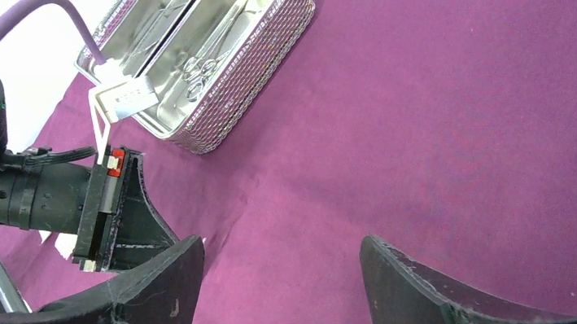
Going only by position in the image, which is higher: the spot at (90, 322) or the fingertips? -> The fingertips
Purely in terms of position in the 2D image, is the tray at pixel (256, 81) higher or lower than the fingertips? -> Higher
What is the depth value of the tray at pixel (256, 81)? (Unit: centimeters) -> About 41.1 cm
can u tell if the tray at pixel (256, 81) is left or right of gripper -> Left
